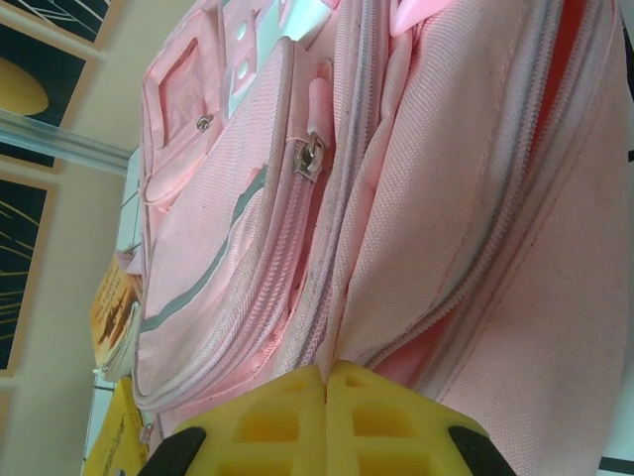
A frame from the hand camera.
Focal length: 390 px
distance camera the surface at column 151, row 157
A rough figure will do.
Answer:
~14 inches
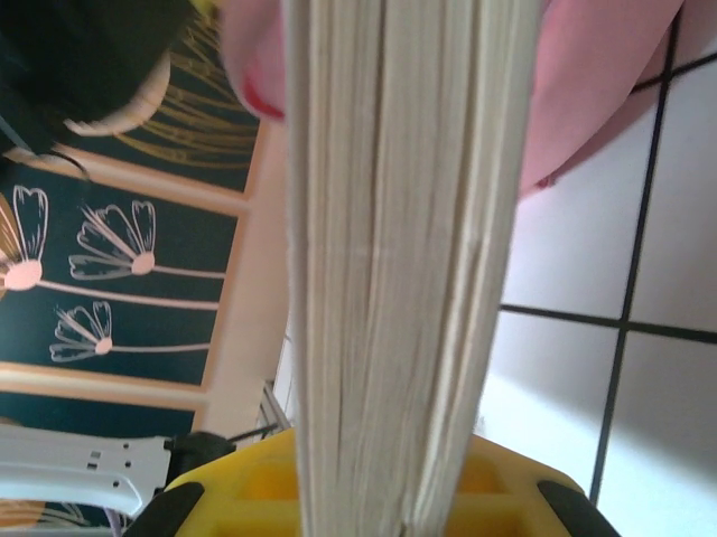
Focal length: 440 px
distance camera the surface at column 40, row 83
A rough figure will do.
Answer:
~6 inches
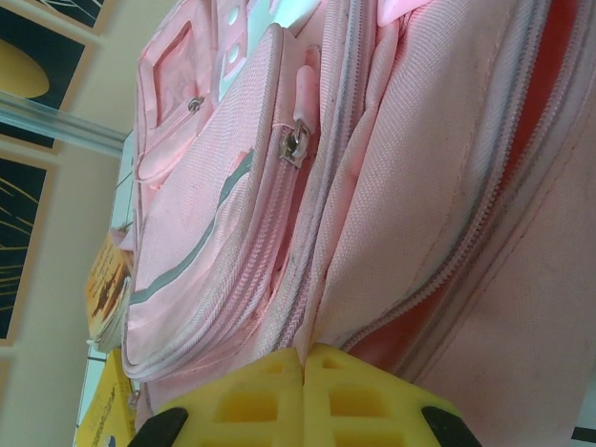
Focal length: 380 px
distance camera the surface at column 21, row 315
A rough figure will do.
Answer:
~25 inches
